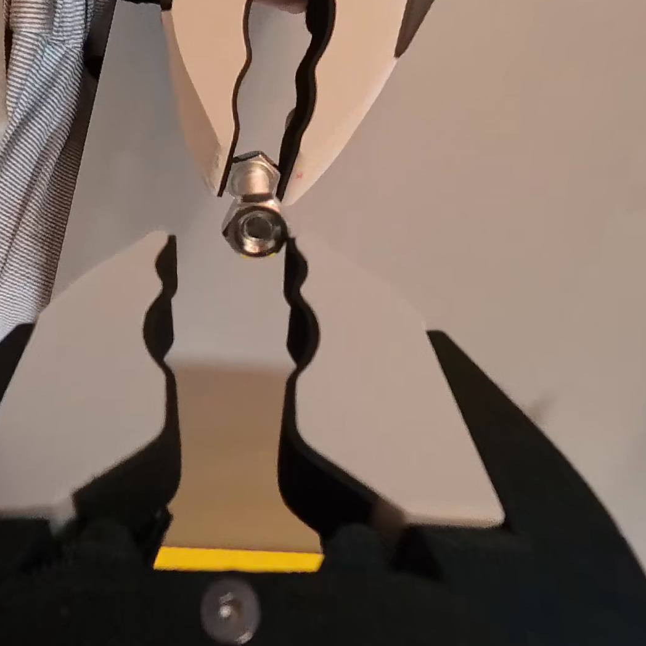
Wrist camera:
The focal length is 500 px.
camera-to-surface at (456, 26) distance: 27.5 cm
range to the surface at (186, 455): 33.2 cm
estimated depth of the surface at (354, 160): 28.8 cm
